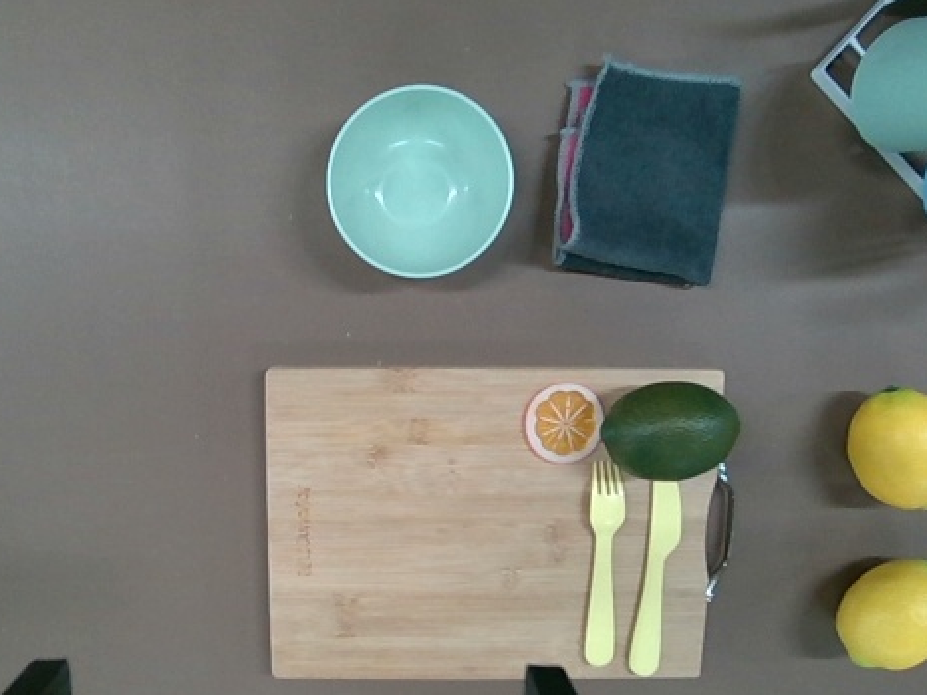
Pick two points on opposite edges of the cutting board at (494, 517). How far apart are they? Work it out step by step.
True span ≈ 23.6 cm
Opposite edges: (494, 370), (494, 678)
Apparent span = 678 - 370 = 308 px
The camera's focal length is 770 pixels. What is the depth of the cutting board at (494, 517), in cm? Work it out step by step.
Distance = focal length * true span / apparent span = 770 * 23.6 / 308 = 59.0 cm
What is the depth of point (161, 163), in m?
0.544
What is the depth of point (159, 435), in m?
0.574
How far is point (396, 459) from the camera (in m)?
0.560
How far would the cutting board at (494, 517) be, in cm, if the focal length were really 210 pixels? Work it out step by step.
Distance = focal length * true span / apparent span = 210 * 23.6 / 308 = 16.1 cm
